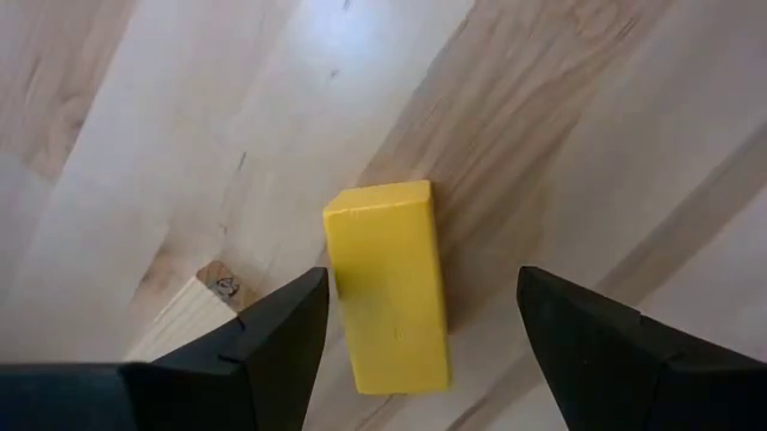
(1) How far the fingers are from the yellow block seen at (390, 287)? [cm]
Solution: 0.9 centimeters
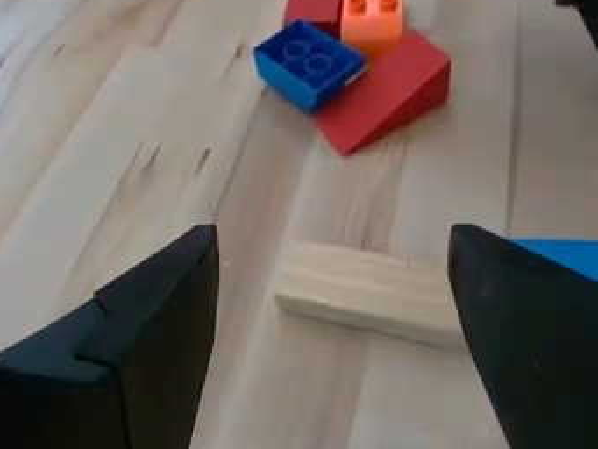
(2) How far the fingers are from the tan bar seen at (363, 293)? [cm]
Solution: 9.8 centimeters
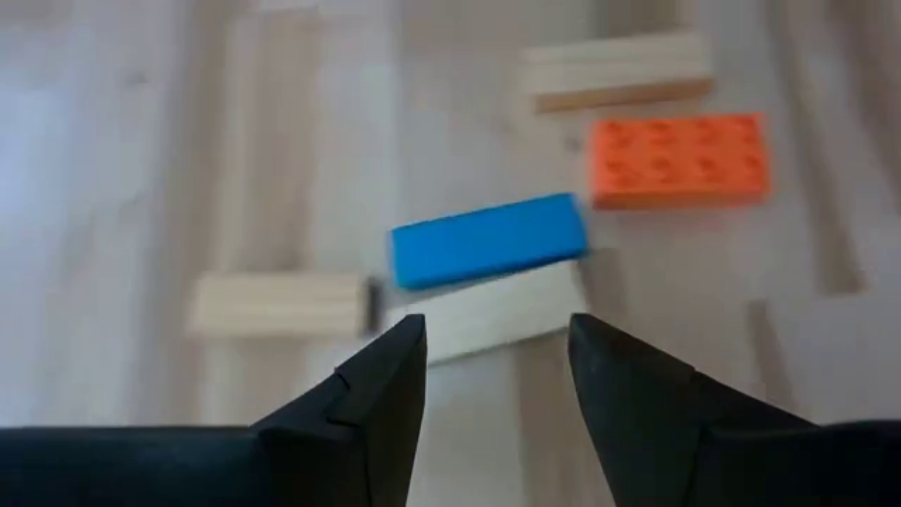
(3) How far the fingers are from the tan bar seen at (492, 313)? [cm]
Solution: 6.3 centimeters
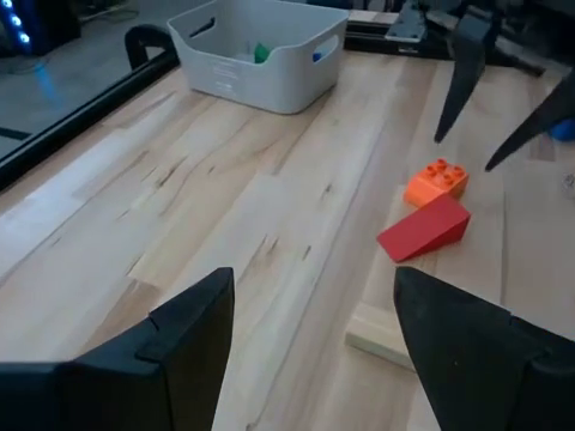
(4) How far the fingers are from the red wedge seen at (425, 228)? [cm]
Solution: 20.9 centimeters
